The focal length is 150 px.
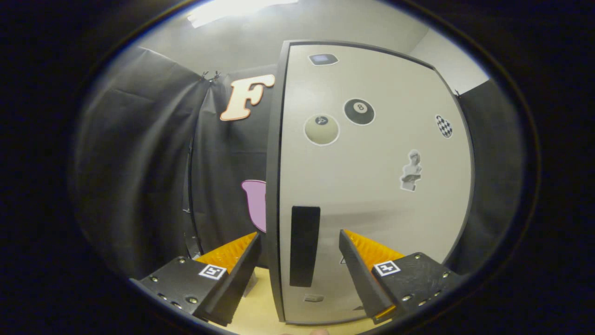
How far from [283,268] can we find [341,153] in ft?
0.668

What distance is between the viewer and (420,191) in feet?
0.551

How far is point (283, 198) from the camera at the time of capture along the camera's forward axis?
7.43 inches

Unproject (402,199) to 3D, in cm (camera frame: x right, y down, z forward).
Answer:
(13.9, 4.1, 17.1)

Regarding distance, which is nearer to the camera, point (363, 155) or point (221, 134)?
point (363, 155)

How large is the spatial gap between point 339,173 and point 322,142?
49 mm

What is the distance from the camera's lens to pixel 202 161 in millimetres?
703

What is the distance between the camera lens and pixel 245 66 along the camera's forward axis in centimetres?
69.1

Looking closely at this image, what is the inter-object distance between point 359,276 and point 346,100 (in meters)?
0.227

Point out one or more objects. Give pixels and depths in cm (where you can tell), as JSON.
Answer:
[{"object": "dark vertical handle", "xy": [304, 245]}, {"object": "pale wooden tabletop", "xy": [258, 311]}, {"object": "black eight-ball", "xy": [359, 111], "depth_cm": 18.1}, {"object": "booth wall", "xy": [139, 163]}, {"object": "pale ball", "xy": [321, 130], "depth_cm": 18.6}, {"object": "cabinet door", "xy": [372, 186], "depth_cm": 17.7}]

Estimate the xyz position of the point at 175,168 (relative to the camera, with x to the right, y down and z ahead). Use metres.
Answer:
(-0.678, -0.033, 0.621)

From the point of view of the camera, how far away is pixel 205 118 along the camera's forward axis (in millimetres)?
713

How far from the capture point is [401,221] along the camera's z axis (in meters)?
0.169

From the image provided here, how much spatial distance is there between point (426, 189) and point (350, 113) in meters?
0.167

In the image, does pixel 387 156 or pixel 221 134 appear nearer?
pixel 387 156

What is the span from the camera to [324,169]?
18.4 centimetres

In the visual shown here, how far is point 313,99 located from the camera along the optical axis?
7.45 inches
